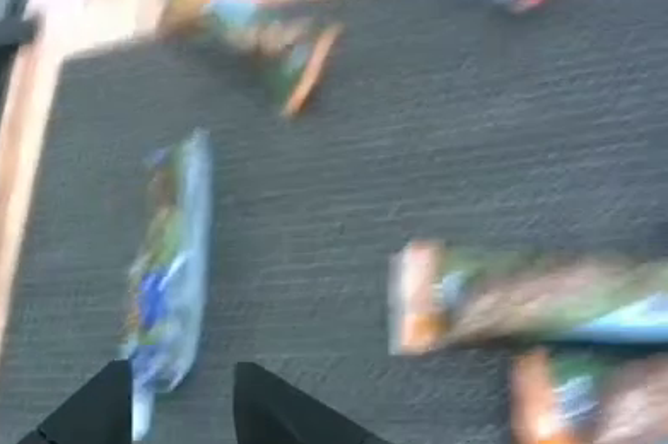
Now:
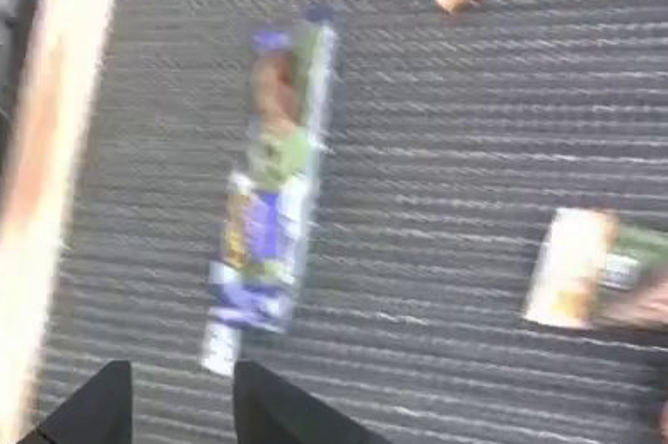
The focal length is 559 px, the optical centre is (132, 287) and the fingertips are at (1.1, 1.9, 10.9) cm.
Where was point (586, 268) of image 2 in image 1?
[428, 293]
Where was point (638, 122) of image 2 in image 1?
[449, 168]
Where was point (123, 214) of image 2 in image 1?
[49, 314]
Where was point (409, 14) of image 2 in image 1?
[259, 128]
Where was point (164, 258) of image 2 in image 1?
[82, 348]
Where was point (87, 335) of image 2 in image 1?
[23, 417]
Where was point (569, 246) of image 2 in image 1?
[407, 278]
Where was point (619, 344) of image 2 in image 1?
[468, 359]
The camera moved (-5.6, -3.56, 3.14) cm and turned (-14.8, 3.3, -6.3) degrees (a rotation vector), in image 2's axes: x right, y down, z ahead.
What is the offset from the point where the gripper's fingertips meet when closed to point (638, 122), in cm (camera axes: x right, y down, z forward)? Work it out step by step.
Same point in image 1: (449, 168)
Lens distortion: small
Corrected for the turn = (449, 168) rotated by (14.8, -3.3, 6.3) degrees = (452, 49)
Disparity in x = 452 - 638 = -186 px
Pixels from centre = 452 - 132 = 320 px
Depth = (focal length * move right - pixels from centre * move ahead) / disparity = (559 * (-5.6) - 320 * 3.14) / (-186) = (-3130.4 - 1004.8) / (-186) = -4135.2 / (-186) = 22.2 cm
Right of the camera ~ 20.4 cm
Down from the camera ~ -6.7 cm
From the fingertips = (right, down, depth) - fingertips = (20.4, -6.7, 22.2) - (1.1, 1.9, 10.9) = (19.3, -8.6, 11.3) cm
Between the fingers? no
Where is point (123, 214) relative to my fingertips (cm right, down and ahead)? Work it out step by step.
Same point in image 1: (49, 314)
Lens distortion: small
Corrected for the turn = (49, 314) rotated by (14.8, -3.3, 6.3) degrees = (19, 156)
Disparity in x = 19 - 123 = -104 px
Pixels from centre = 19 - 132 = -113 px
Depth = (focal length * move right - pixels from centre * move ahead) / disparity = (559 * (-5.6) - (-113) * 3.14) / (-104) = (-3130.4 - (-354.82)) / (-104) = -2775.58 / (-104) = 26.7 cm
Right of the camera = (x - centre x) * depth / focal length = (123 - 132) * 26.7 / 559 = -0.4 cm
Down from the camera = (y - centre y) * depth / focal length = (214 - 287) * 26.7 / 559 = -3.5 cm
From the fingertips = (right, down, depth) - fingertips = (-0.4, -3.5, 26.7) - (1.1, 1.9, 10.9) = (-1.5, -5.4, 15.8) cm
Between the fingers? no
